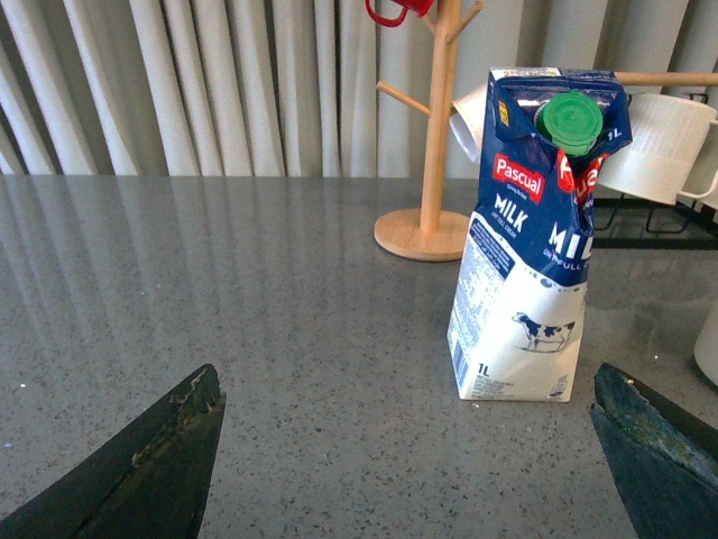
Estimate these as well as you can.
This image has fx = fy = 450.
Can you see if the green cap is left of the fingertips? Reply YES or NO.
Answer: NO
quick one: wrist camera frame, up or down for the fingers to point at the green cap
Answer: The answer is up.
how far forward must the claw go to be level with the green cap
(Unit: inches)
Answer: The green cap is 6.1 in ahead.
